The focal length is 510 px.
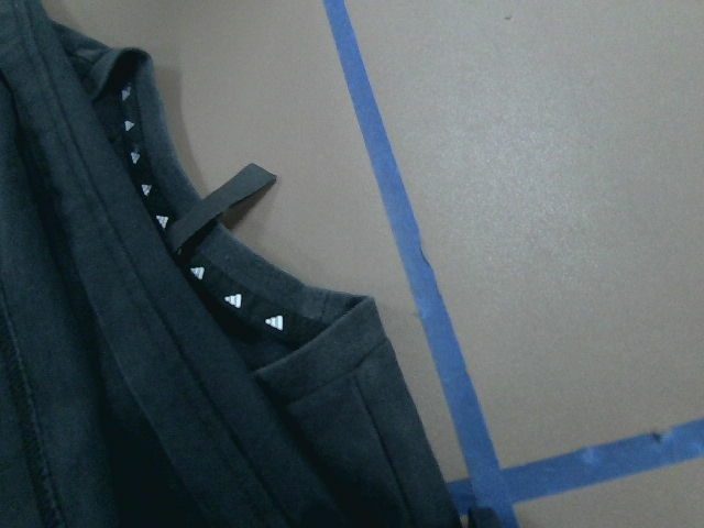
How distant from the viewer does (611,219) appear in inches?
7.21

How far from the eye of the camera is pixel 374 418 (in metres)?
0.163

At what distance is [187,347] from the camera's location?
17.9 centimetres

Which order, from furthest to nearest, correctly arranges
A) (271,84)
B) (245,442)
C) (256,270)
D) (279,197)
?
(271,84), (279,197), (256,270), (245,442)

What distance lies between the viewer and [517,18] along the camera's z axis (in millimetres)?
231

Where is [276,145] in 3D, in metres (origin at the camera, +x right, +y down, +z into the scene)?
(-0.034, -0.052, 0.226)

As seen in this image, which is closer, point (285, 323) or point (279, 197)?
point (285, 323)

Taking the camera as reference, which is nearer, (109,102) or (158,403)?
(158,403)

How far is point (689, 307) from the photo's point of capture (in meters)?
0.166

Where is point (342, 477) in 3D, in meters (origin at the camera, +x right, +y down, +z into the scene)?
(-0.003, 0.068, 0.160)

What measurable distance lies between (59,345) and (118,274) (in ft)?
0.105

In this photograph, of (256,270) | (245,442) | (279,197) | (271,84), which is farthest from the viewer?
(271,84)

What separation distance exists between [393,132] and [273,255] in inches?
2.89

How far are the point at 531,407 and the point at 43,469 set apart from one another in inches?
6.24

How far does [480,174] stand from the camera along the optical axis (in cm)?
20.1

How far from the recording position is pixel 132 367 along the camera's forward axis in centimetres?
18.0

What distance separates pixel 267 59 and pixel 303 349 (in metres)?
0.152

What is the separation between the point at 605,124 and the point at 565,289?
0.239 feet

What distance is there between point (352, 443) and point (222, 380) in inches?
1.92

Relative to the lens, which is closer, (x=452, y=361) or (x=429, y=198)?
(x=452, y=361)

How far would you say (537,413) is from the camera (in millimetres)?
161

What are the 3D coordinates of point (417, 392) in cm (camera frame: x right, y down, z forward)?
(2.1, 4.3, 17.0)

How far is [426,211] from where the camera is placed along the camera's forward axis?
198mm
